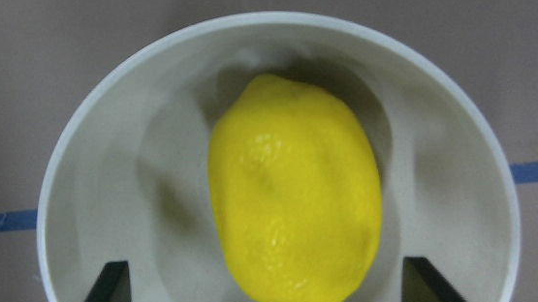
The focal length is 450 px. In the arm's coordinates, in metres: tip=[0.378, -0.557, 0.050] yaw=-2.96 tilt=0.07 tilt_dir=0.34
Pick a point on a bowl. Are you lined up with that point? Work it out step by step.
Bowl: at (125, 190)
Spot straight below the gripper: (262, 269)
Error right in the image ≈ -0.055 m
Error up in the image ≈ 0.021 m
Image right, in the arm's axes = (cos(yaw), sin(yaw)) = (cos(-2.96), sin(-2.96)) = (-0.984, -0.181)
Image up, in the arm's axes = (-sin(yaw), cos(yaw)) = (0.181, -0.984)
Move = error right · image right + error up · image up = -0.055 · (-0.984, -0.181) + 0.021 · (0.181, -0.984) = (0.058, -0.011) m
Goal = tip + move = (0.378, -0.557) + (0.058, -0.011) = (0.436, -0.568) m
Length of the move = √(0.058² + (-0.011)²) = 0.059 m
Lined up (within 0.02 m)? 0.059 ≥ 0.02, so no
